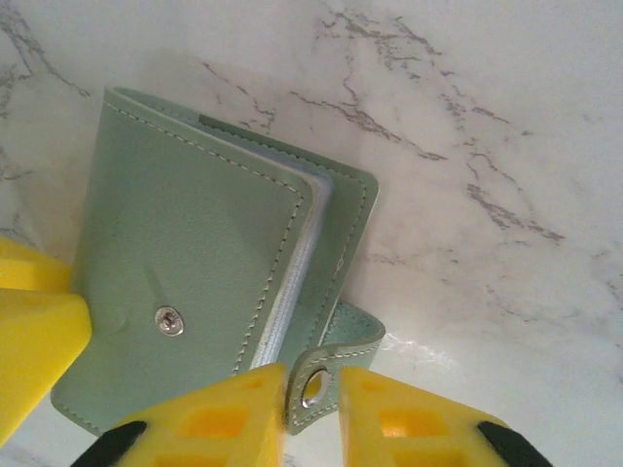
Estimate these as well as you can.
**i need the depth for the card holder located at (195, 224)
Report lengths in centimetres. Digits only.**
9.2

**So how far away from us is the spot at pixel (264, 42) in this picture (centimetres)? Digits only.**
10.8

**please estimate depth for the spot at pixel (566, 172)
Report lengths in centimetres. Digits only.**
10.1

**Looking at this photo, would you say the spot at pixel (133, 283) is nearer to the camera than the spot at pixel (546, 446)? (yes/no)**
Yes.

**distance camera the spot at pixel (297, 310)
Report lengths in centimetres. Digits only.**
10.8

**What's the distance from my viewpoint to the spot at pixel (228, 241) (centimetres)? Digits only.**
9.1

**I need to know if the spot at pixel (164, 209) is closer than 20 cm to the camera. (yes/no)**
Yes.

